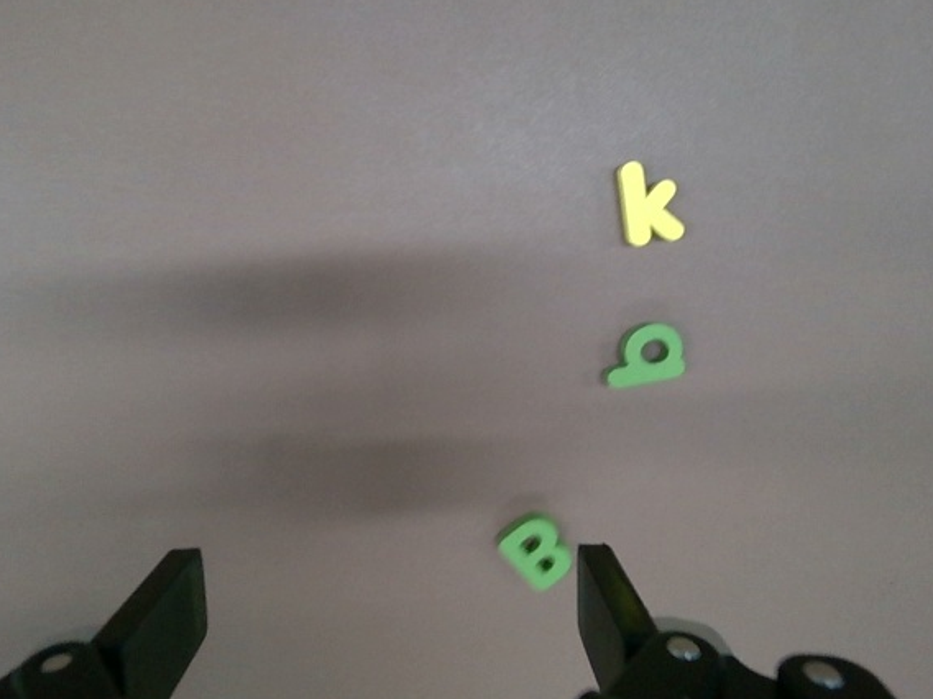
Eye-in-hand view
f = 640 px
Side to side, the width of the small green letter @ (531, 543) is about 33 millimetres.
